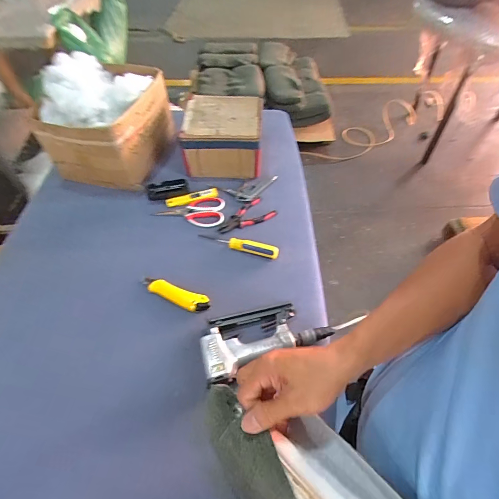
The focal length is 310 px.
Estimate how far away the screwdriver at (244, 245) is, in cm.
73.8
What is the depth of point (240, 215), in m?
0.788
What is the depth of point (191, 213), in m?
0.804
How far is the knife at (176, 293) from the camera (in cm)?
66.3
